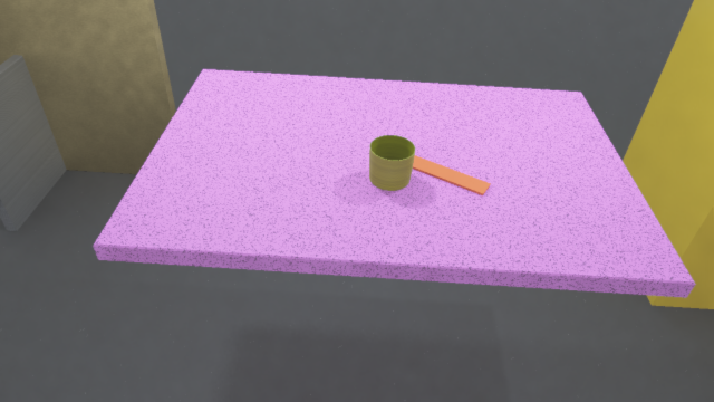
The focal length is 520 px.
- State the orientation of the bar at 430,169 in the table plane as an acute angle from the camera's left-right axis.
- 32°
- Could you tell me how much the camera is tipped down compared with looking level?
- 40°
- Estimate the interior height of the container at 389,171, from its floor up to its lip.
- 50 millimeters
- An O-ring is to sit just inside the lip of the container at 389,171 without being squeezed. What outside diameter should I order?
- 66 millimeters
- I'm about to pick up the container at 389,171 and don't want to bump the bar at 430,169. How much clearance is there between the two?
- 11 millimeters
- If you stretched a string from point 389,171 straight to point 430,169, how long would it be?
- 94 millimeters
